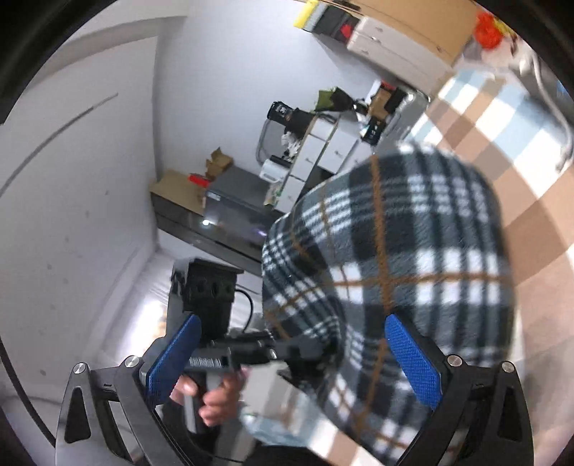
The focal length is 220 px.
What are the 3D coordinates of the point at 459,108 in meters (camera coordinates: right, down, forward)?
(0.287, -0.244, 0.244)

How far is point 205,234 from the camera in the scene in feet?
8.552

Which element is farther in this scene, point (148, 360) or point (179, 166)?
point (179, 166)

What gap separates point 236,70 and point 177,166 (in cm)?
147.1

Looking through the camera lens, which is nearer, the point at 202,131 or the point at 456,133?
the point at 456,133

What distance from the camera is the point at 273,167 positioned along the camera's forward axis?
1.651 meters

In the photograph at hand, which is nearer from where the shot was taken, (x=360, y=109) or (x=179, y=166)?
(x=360, y=109)

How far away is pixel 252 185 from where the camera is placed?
215.0cm

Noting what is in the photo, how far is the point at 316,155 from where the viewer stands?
4.820ft

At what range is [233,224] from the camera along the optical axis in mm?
2255

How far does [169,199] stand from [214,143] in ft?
2.899

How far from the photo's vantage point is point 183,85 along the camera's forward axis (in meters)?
1.525

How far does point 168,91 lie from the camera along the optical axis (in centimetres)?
158.2

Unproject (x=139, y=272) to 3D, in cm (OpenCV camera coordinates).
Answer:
(-260.9, 41.5, 303.4)

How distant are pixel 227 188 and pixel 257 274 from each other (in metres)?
1.322

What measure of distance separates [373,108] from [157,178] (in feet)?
9.440

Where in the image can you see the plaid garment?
[395,269]

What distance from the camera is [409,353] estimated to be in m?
0.083
